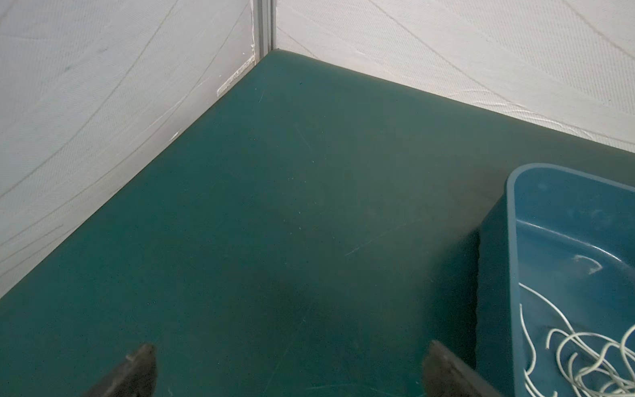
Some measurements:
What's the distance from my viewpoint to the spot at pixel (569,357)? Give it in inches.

9.1

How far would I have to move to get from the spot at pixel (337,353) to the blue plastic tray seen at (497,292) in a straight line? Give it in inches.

4.8

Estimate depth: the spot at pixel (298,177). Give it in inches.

12.4

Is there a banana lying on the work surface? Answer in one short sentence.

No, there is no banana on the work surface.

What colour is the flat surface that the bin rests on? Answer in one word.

Green

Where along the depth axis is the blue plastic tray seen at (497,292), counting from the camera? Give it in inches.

8.2

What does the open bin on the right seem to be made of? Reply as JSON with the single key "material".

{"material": "plastic"}

